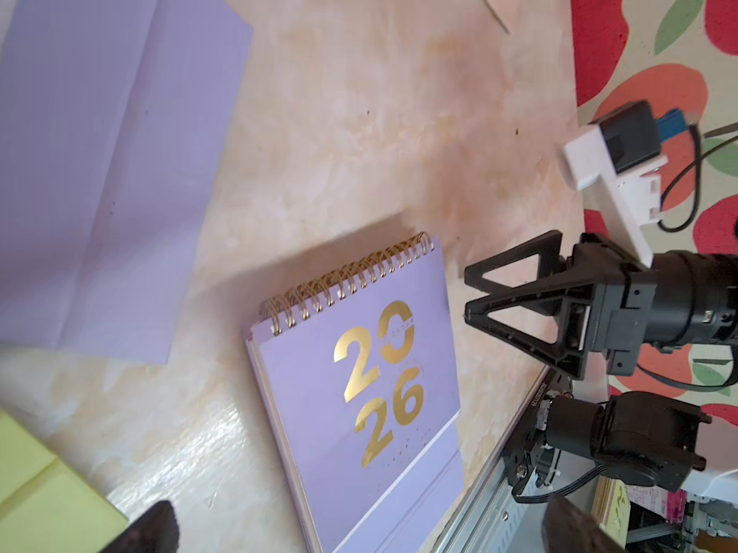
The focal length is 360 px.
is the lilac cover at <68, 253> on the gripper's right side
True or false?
False.
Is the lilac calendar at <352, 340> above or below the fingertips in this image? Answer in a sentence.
The lilac calendar at <352, 340> appears above the fingertips in the image.
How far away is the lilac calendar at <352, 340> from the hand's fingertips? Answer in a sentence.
The lilac calendar at <352, 340> is 11.0 centimetres away.
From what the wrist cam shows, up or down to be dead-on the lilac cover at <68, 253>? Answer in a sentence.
Shift up, then it points at the lilac cover at <68, 253>.
